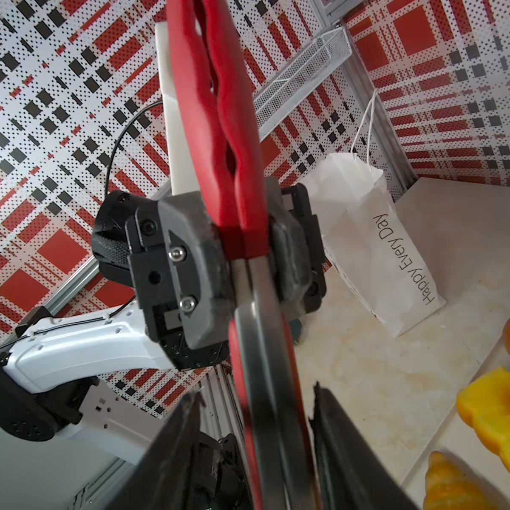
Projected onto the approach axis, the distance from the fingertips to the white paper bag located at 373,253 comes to 13.4 inches.
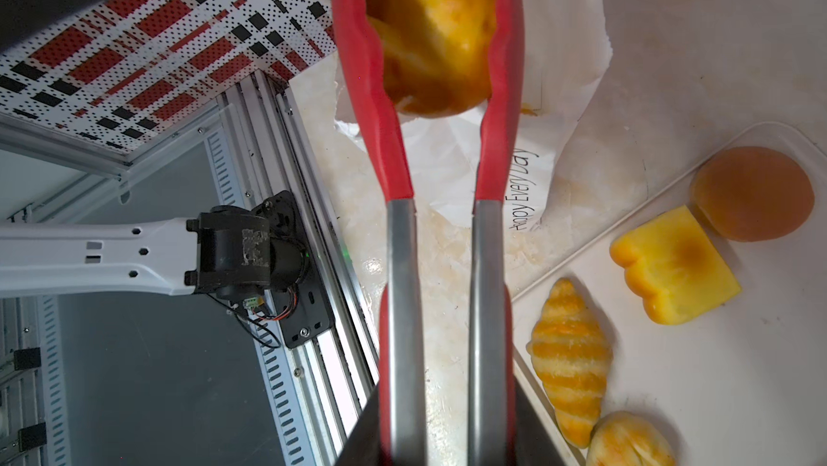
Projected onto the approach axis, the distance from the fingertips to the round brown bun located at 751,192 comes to 9.0 inches.
